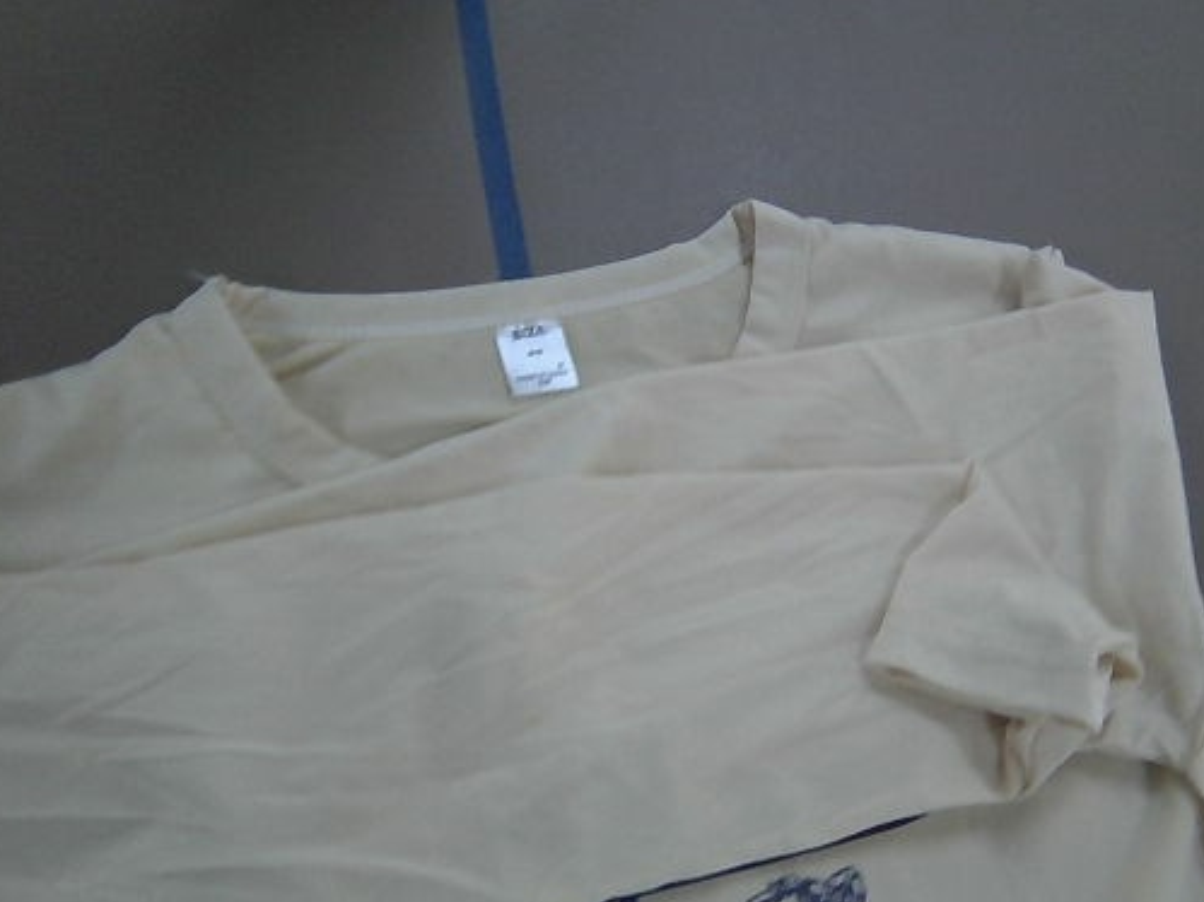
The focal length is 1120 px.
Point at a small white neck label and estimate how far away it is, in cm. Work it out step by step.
Pixel: (539, 362)
Edge pixels: (505, 366), (568, 350)
Span in the image = √((568 - 505)² + (366 - 350)²) = 65 px
Physical span ≈ 2.0 cm
Distance from the camera = focal length · physical span / span in the image = 1120 · 2.0 / 65 = 34.5 cm
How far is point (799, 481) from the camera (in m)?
0.351
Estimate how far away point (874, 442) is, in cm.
36.1
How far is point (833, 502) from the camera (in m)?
0.351
